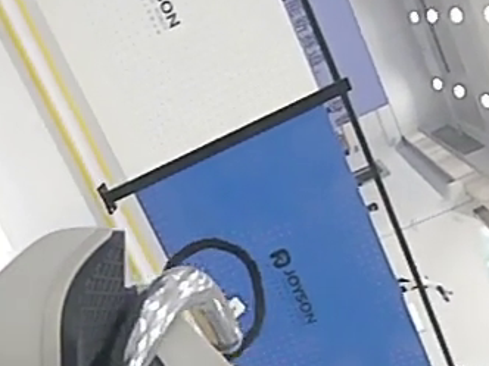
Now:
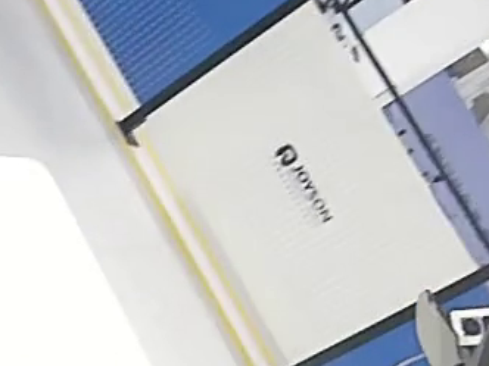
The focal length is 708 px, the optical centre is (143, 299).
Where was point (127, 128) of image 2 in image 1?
out of view
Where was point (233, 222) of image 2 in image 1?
[72, 21]
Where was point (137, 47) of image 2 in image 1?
out of view
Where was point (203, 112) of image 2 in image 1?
out of view
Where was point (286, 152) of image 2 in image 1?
out of view
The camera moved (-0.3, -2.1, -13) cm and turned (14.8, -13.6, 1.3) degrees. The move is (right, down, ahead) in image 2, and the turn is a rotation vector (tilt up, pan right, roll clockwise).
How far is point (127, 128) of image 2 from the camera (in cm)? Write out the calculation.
Same point in image 1: out of view, so can't triangulate
Depth by eye ≈ 323.6 cm
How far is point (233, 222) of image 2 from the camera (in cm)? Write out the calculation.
Same point in image 1: (72, 21)
Lens distortion: small
Without the rotation = (72, 21) rotated by (-14.8, 13.6, -1.3) degrees = (237, 216)
Shift in y = 216 − 222 = -6 px, too small to triangulate
Depth by eye ≈ 318.0 cm
